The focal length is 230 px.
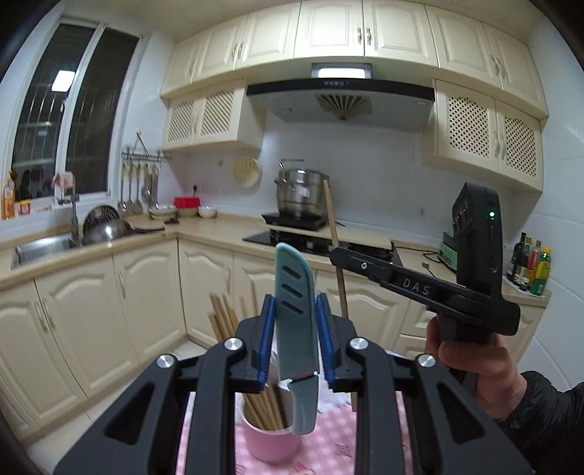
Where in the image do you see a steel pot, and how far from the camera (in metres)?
[301,196], 1.094 metres

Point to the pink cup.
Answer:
(272, 440)

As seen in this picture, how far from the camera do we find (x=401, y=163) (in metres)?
1.214

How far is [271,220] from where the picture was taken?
1.104m

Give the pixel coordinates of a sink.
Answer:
(44, 245)

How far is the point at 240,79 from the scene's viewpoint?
3.647ft

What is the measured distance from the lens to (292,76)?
1066mm

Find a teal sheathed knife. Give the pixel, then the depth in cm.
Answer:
(294, 329), 11.6 cm

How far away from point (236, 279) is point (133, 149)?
1.227 meters

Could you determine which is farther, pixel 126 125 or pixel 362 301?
pixel 126 125

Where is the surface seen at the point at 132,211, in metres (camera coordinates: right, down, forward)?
(-1.180, -0.245, 1.317)

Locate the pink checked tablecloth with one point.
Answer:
(339,449)

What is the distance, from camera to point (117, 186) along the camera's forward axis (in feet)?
3.876

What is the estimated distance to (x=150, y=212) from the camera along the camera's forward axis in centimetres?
143.1

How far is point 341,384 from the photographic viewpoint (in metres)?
0.065

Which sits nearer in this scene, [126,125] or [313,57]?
[313,57]

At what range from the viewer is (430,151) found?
0.931 meters

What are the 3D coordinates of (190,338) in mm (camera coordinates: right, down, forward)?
(-719, 654, 1348)

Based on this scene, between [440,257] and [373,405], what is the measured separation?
1256 mm

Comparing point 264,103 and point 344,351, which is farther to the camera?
point 264,103

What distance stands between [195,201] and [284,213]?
908 millimetres

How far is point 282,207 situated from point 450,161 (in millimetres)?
928
